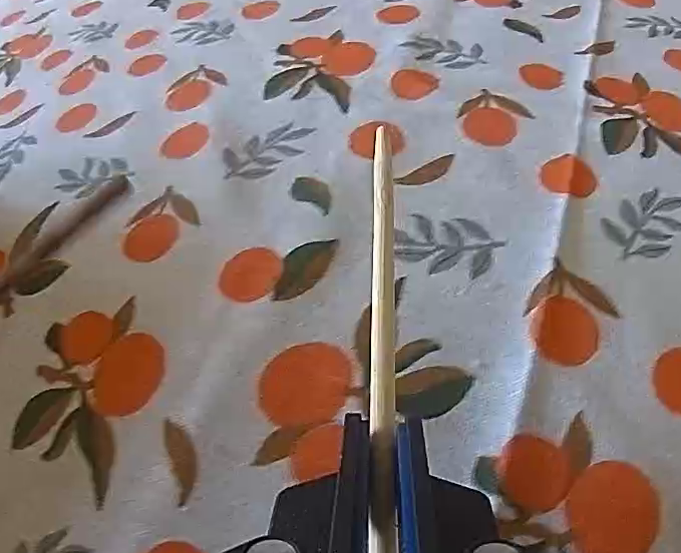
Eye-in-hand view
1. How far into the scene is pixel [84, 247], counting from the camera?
8 inches
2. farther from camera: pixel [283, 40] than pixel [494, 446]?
Yes
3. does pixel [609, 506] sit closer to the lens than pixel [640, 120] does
Yes
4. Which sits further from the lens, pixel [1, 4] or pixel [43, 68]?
Pixel [1, 4]
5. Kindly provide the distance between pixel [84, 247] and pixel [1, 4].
13 inches
